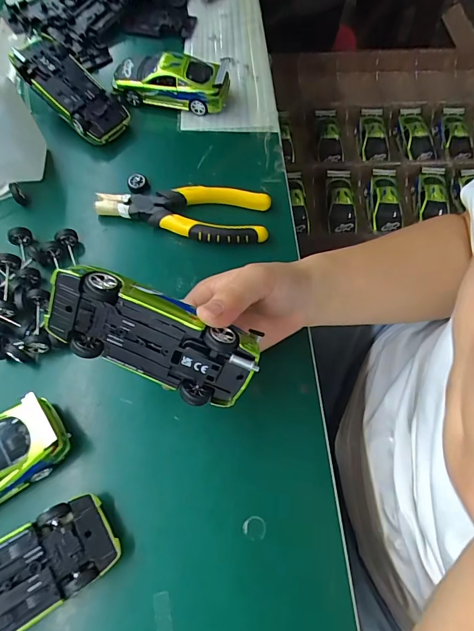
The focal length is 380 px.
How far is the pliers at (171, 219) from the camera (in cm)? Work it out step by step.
Edge pixels: (97, 196), (269, 208)
True span parallel to the image plane ≈ 16.6 cm
Span in pixels = √((269 - 97)² + (208 - 196)²) = 172 px
Depth = focal length × true span / span in pixels = 380 × 16.6 / 172 = 36.7 cm
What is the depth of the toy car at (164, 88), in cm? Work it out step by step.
Edge pixels: (113, 74), (229, 89)
True span parallel to the image plane ≈ 12.9 cm
Span in pixels = √((229 - 113)² + (89 - 74)²) = 117 px
Depth = focal length × true span / span in pixels = 380 × 12.9 / 117 = 41.9 cm
